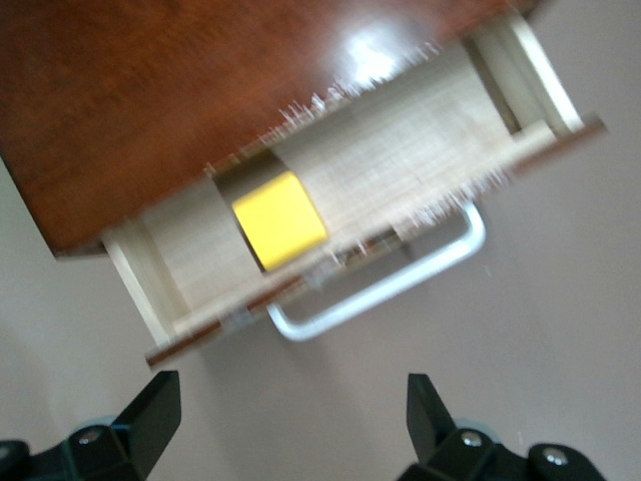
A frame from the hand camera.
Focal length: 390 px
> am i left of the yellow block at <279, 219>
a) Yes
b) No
b)
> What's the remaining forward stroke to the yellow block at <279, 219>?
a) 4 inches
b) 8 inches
a)
